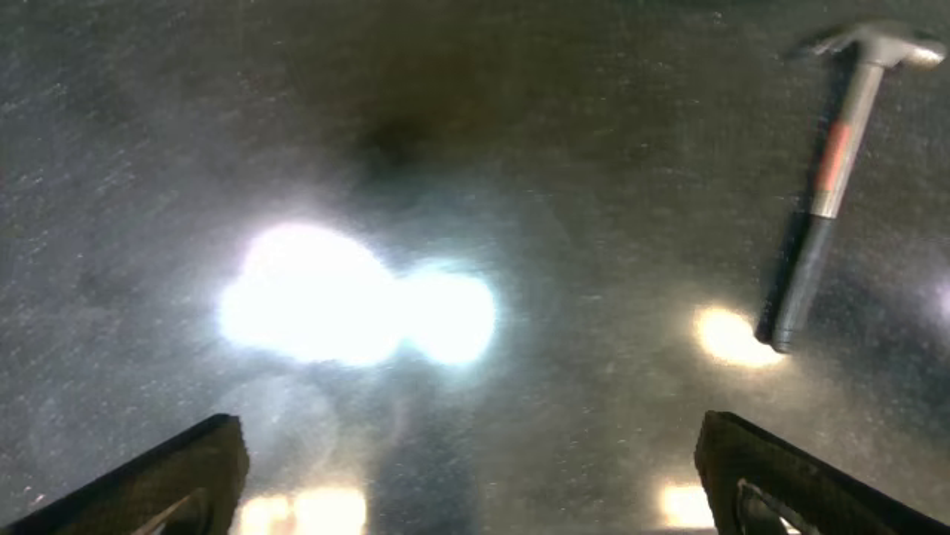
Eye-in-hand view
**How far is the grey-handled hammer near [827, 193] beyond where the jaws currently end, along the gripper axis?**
18.8 centimeters.

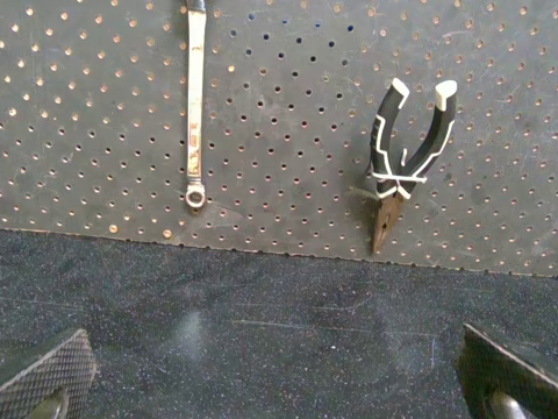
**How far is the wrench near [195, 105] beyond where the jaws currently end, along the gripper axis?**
24.6 centimeters.

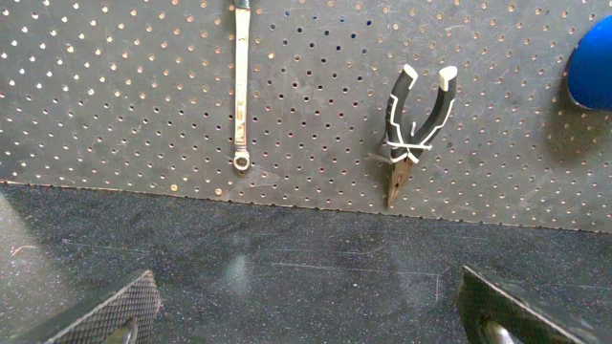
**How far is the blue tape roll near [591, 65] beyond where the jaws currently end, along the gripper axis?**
25.1 centimeters.

